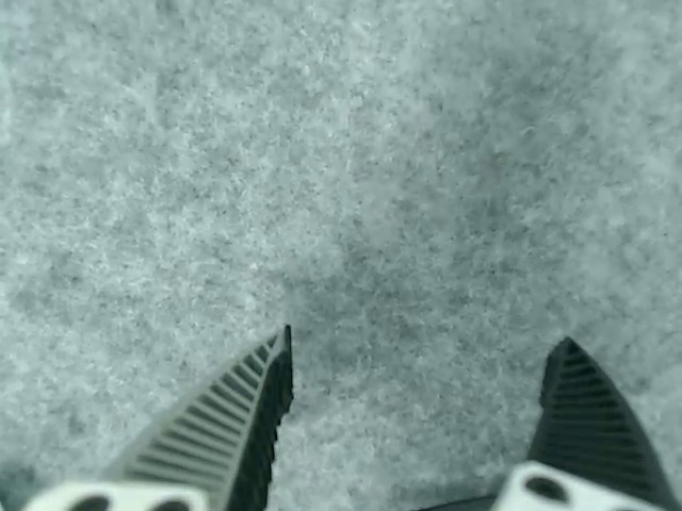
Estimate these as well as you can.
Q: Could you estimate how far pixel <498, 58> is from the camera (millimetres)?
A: Approximately 145 millimetres.
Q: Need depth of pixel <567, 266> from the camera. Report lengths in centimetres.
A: Close to 15.5 centimetres.
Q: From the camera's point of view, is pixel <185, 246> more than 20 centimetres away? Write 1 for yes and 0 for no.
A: 0
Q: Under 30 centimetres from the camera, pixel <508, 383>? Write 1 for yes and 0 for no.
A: 1
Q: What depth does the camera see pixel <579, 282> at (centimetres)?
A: Its depth is about 15.6 centimetres.
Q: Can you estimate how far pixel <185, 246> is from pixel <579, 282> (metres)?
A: ~0.123 metres
